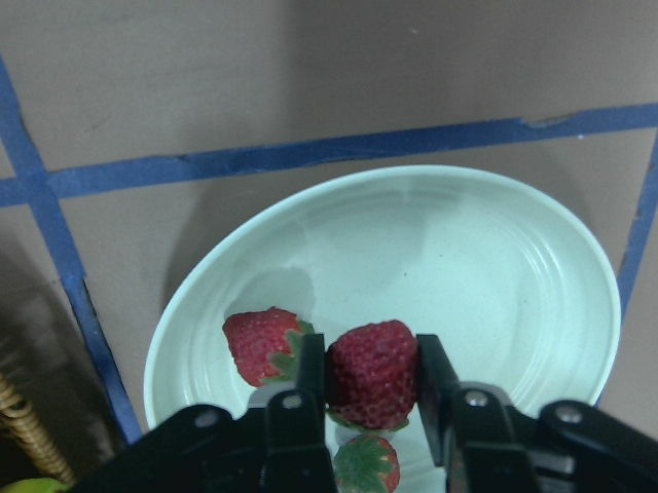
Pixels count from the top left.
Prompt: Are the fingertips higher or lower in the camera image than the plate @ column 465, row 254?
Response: lower

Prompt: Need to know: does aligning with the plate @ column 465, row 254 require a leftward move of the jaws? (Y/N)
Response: N

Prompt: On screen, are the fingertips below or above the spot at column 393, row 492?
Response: above

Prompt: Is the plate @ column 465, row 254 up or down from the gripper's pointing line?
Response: up

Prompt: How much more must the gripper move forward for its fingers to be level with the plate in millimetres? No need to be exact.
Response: 41mm

